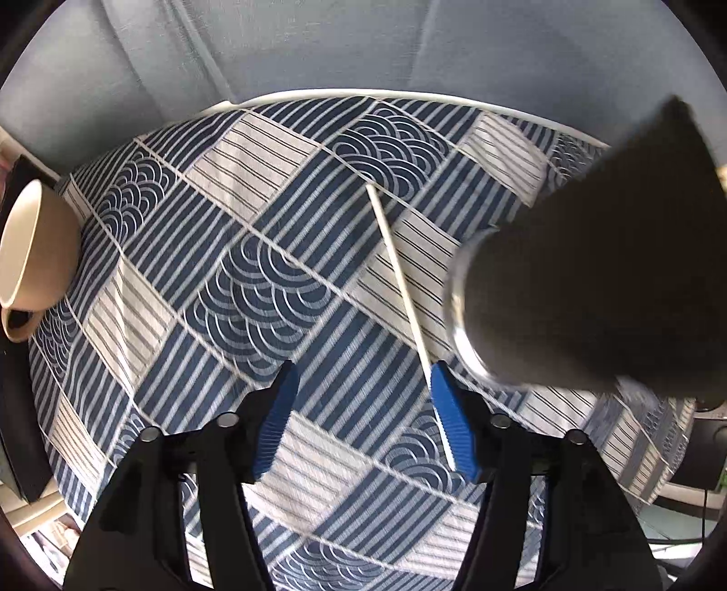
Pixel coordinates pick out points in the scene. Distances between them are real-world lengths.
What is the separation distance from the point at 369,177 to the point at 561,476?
20.4 cm

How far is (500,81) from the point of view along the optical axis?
0.174 meters

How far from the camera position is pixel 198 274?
0.170 meters

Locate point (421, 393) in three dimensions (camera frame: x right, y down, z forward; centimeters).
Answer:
(4.1, 6.4, 17.7)

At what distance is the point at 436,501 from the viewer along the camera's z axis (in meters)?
0.164

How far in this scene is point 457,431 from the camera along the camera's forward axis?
0.086m

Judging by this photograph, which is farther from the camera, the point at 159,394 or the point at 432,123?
the point at 432,123

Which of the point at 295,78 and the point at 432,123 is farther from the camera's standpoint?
the point at 432,123

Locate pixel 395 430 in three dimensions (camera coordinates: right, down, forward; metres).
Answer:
(0.024, 0.089, 0.171)

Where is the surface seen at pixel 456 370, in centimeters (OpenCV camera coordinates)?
(6.6, 5.0, 17.9)

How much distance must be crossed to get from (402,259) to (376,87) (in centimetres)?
16.0

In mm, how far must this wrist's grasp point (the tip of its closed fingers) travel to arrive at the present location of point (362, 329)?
50

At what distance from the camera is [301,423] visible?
16.4cm

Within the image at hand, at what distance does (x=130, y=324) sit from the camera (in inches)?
6.14

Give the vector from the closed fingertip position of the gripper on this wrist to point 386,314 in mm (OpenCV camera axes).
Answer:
(18, -23, 51)

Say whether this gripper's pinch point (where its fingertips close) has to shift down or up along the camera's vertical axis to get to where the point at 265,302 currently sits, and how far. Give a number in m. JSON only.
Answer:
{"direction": "up", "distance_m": 0.031}

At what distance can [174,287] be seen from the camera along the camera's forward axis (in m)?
0.166

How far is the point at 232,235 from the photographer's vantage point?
0.176 metres

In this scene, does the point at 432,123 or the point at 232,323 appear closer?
the point at 232,323

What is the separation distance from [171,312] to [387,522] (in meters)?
0.219

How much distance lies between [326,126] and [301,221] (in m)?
0.088

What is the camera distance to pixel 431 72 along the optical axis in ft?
0.573

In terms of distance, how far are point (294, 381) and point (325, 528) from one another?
0.448 feet

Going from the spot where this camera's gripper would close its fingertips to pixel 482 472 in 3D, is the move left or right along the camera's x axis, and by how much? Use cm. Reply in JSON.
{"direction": "right", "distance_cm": 3.5}

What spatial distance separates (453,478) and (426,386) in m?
0.080
